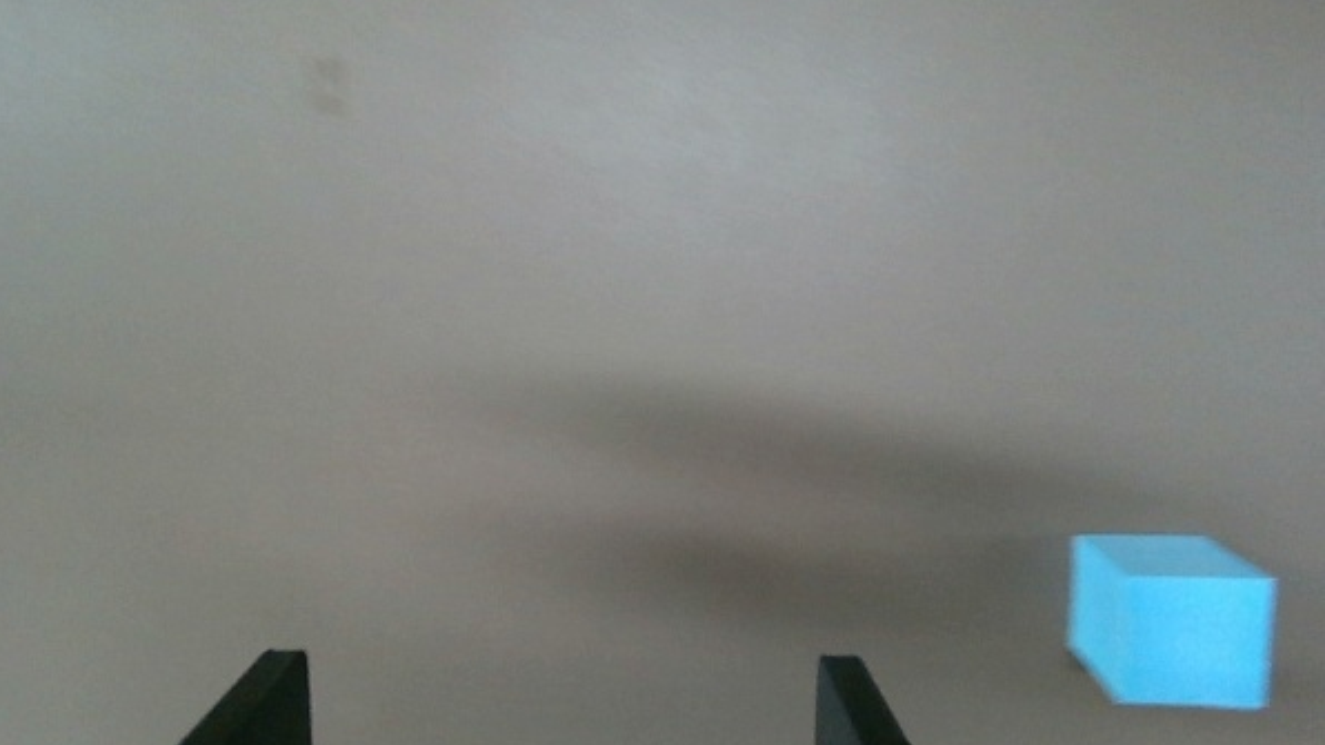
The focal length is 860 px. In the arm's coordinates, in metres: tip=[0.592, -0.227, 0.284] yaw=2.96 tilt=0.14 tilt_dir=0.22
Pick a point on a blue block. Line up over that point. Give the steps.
Blue block: pixel (1170, 623)
Spot straight below the gripper: (670, 386)
Offset right in the picture ≈ 0.228 m
Offset up in the picture ≈ -0.100 m
Picture right, in the arm's axes = (cos(yaw), sin(yaw)) = (cos(2.96), sin(2.96)) = (-0.984, 0.181)
Picture up, in the arm's axes = (-sin(yaw), cos(yaw)) = (-0.181, -0.984)
Move = offset right × picture right + offset up × picture up = 0.228 × (-0.984, 0.181) + (-0.100) × (-0.181, -0.984) = (-0.206, 0.140) m
New position = tip + move = (0.592, -0.227) + (-0.206, 0.140) = (0.386, -0.087) m
Distance to move = √((-0.206)² + 0.140²) = 0.249 m
Lined up already (within 0.02 m)? 0.249 ≥ 0.02, so no
